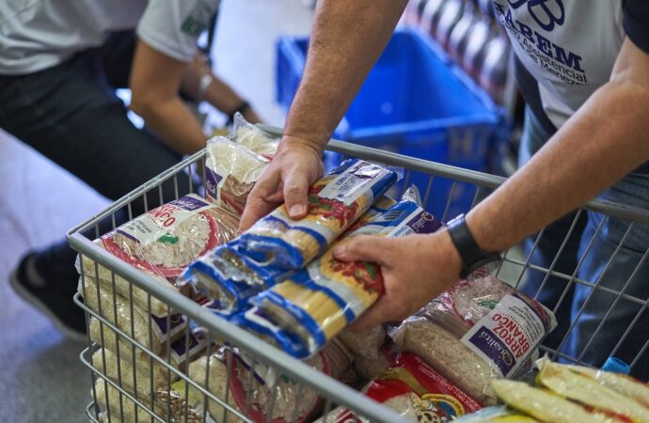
the yellow pasta package at (331, 287) est. width: 7.5 cm
the shoe at (50, 298) real width: 8.6 cm
the shoe at (50, 298) → the yellow pasta package at (331, 287) length: 112.1 cm
closest between the shoe at (50, 298) and the yellow pasta package at (331, 287): the yellow pasta package
